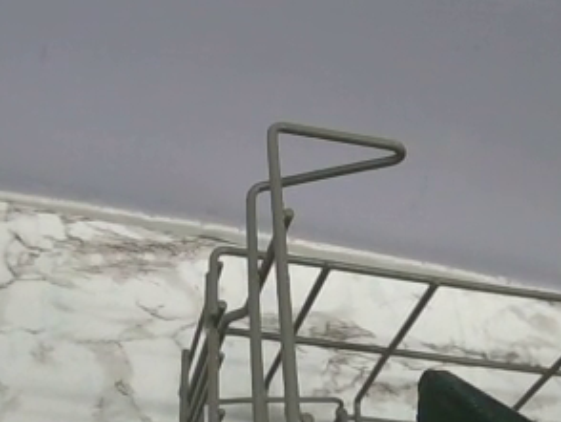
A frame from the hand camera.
Query: depth from camera for the spot at (411, 237)
Result: 64.9 centimetres
Query: What's the depth to the spot at (445, 369)?
Result: 60.0 centimetres
Query: What is the distance between the camera and the spot at (155, 132)?
Result: 56.9 centimetres
Query: The spot at (313, 121): less than 100 centimetres from camera? Reply YES or NO.
Result: YES
Query: I'd like the distance from the camera to the spot at (176, 337).
Result: 53.7 centimetres
Query: Depth to the spot at (384, 415), please.
Result: 53.5 centimetres
Query: How far away from the viewer does the spot at (62, 113) sit?
Result: 55.4 centimetres
Query: If you measured straight from the spot at (62, 113) to the spot at (411, 237) with a ruler, what would you get?
Result: 30.4 centimetres
